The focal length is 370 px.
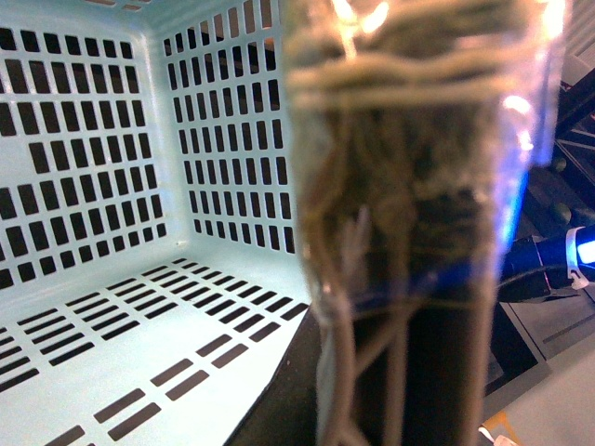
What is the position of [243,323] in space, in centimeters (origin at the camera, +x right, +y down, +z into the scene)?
(-3.8, 6.7, 25.9)

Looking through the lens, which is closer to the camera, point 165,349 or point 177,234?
point 165,349

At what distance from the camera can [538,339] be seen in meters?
0.748

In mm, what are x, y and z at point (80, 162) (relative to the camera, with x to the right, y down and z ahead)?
(-172, -52, 293)

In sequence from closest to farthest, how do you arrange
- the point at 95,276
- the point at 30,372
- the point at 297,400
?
the point at 297,400 → the point at 30,372 → the point at 95,276

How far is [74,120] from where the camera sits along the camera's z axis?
285 mm

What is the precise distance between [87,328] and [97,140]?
5.83 inches

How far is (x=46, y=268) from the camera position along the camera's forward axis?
0.283 meters

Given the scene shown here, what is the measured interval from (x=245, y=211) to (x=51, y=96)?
0.169 m

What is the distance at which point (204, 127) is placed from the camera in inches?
12.67

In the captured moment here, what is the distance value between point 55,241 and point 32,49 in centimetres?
13.9

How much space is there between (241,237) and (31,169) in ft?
0.551

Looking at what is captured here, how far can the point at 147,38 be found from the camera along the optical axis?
31.4 centimetres

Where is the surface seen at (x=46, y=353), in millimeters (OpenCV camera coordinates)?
(-165, 83, 241)

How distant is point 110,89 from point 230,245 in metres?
0.166

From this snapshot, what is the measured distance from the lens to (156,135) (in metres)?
0.336

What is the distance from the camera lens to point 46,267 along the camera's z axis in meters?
0.284

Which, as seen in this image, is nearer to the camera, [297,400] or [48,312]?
[297,400]

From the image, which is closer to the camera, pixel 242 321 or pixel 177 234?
pixel 242 321

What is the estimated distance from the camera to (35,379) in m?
0.220

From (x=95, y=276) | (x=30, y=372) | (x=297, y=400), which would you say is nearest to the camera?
(x=297, y=400)

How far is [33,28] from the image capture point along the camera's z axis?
0.259 metres

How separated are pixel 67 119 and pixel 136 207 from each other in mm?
89
